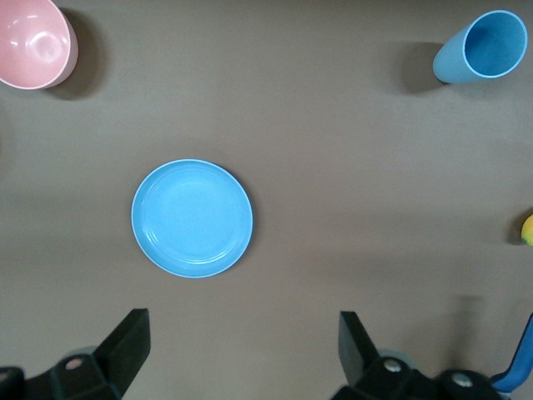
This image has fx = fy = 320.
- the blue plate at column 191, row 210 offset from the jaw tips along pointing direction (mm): 380
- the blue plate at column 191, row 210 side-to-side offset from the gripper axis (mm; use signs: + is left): 114
